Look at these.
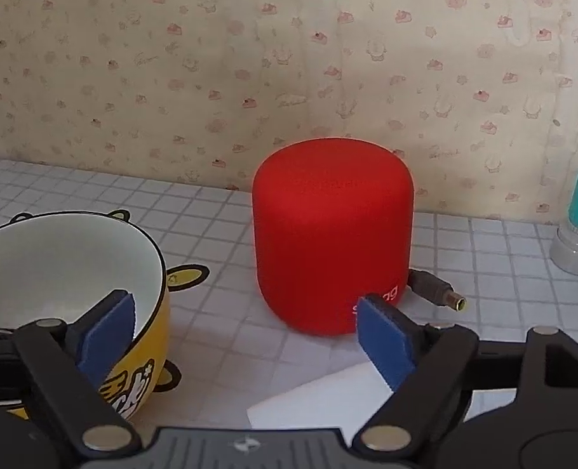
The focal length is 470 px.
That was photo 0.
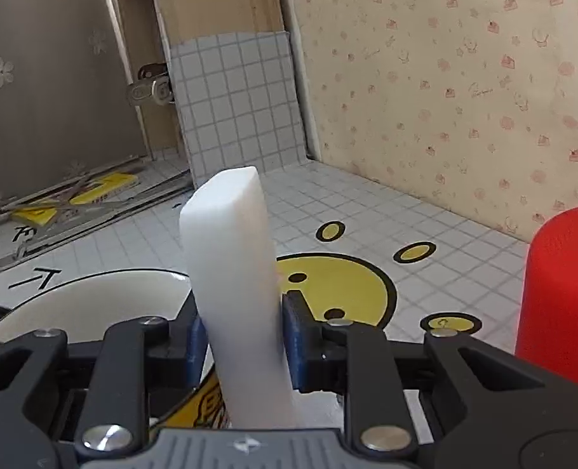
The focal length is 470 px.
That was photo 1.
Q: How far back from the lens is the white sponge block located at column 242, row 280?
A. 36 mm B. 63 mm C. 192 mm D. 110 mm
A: D
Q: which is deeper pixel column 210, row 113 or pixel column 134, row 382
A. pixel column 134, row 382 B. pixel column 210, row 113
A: B
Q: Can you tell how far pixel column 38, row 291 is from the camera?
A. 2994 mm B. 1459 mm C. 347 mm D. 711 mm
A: C
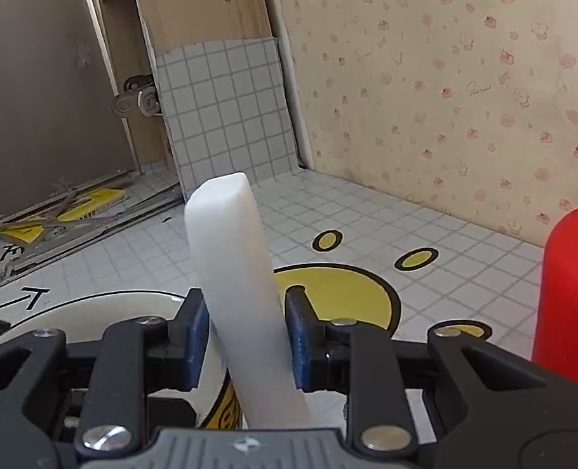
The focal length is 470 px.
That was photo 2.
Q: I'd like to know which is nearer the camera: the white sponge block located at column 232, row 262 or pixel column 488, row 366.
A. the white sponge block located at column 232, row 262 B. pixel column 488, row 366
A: B
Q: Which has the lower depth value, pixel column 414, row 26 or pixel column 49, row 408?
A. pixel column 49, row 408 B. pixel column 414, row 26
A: A
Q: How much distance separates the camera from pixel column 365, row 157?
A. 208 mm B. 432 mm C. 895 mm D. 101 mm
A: B
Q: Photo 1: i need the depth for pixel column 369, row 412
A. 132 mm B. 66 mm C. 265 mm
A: B
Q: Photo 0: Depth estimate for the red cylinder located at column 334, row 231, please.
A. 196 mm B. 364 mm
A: A
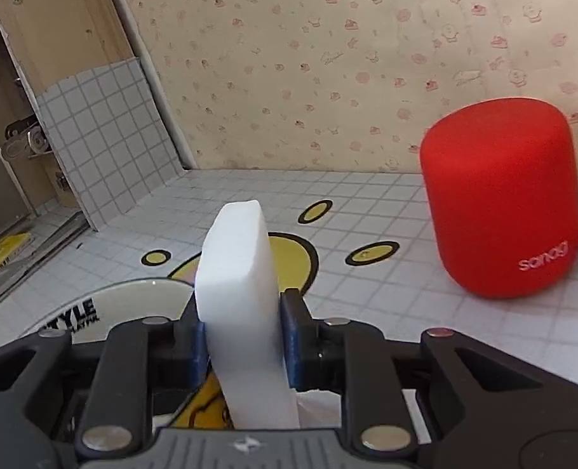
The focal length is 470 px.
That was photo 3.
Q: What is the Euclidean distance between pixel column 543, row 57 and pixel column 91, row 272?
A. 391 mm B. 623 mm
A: A
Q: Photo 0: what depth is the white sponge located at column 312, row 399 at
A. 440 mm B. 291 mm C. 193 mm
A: C
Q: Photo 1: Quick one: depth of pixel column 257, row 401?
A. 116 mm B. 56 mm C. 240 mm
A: A
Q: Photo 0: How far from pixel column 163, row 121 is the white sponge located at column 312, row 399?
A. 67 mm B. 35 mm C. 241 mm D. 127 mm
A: C
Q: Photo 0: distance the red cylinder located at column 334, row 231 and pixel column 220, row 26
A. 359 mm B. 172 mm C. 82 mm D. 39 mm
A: B
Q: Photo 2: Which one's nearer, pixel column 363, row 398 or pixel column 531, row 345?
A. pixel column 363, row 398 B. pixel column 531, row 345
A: A
